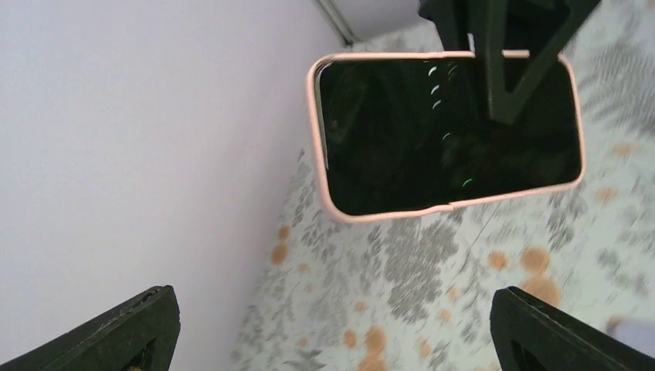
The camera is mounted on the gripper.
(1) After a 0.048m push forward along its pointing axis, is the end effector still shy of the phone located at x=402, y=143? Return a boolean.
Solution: True
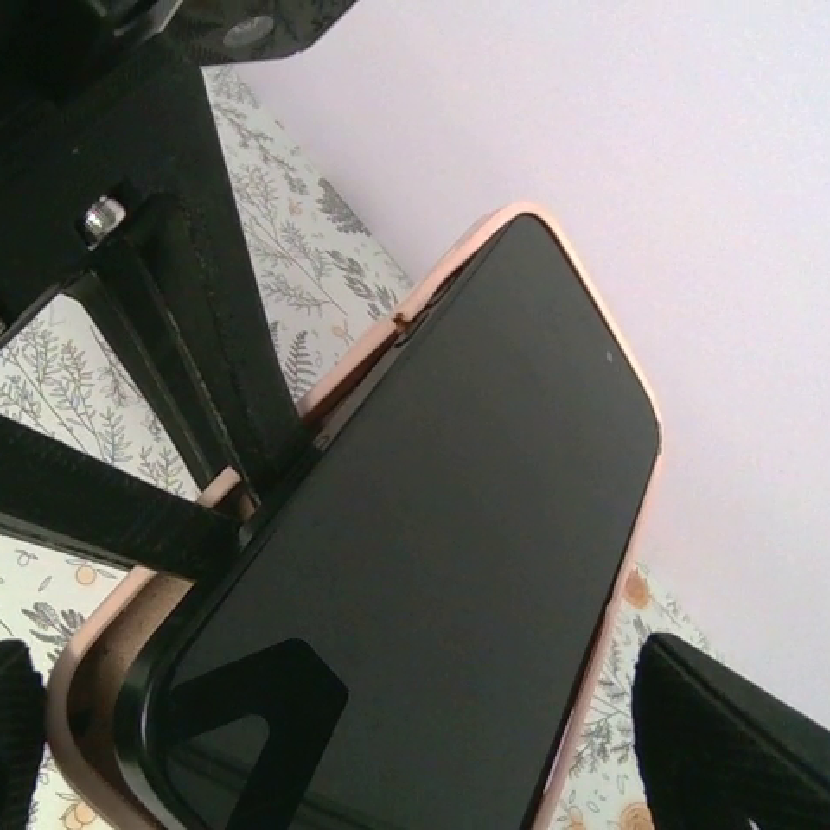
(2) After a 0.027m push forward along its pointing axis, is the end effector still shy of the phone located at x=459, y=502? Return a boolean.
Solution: True
